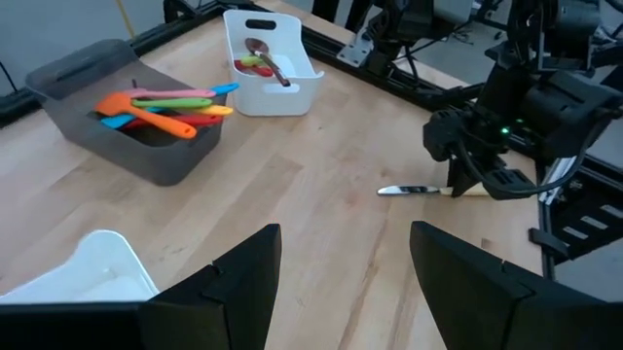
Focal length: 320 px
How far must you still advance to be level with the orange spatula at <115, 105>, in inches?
13.2
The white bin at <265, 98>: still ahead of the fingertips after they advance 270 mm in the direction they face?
Yes.
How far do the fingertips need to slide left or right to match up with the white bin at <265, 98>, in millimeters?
87 left
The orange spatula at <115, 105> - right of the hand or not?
No.
